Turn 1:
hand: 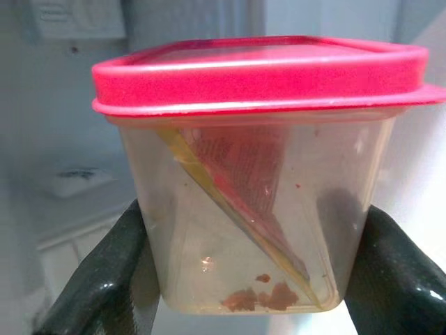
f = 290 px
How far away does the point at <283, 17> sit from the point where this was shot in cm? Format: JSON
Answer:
{"estimate_cm": 16.7}
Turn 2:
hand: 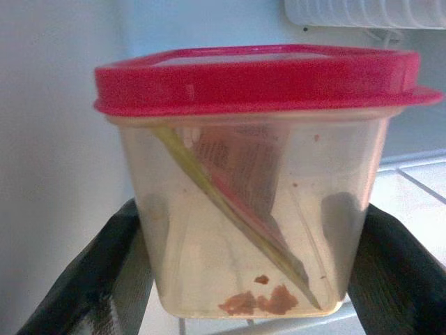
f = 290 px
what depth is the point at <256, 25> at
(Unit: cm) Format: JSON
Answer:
{"estimate_cm": 27.6}
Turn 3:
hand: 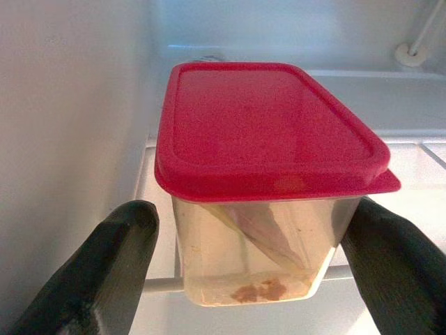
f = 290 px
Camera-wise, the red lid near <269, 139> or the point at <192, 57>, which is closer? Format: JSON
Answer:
{"estimate": "red lid near <269, 139>"}
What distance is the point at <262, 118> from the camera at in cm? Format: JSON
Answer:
{"estimate_cm": 9.7}
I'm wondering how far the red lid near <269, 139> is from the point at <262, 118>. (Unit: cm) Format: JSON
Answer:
{"estimate_cm": 1.5}
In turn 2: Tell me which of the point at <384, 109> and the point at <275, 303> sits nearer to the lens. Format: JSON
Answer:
{"estimate": "point at <384, 109>"}
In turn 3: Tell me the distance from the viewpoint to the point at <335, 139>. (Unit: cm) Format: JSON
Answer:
{"estimate_cm": 8.7}
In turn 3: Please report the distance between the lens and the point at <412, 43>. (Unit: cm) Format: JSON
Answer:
{"estimate_cm": 30.3}
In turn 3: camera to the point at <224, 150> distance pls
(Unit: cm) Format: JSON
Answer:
{"estimate_cm": 7.8}
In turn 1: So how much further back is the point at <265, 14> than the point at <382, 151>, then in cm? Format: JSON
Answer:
{"estimate_cm": 9.7}
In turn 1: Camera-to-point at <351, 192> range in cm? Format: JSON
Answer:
{"estimate_cm": 6.3}
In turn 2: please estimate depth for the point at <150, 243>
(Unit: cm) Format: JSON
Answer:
{"estimate_cm": 7.6}
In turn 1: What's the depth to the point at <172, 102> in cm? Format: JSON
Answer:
{"estimate_cm": 5.3}
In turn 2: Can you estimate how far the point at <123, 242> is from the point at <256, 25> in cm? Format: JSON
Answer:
{"estimate_cm": 26.8}
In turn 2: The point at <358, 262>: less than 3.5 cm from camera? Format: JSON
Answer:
{"estimate": false}
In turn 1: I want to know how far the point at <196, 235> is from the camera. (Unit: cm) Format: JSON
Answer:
{"estimate_cm": 7.0}
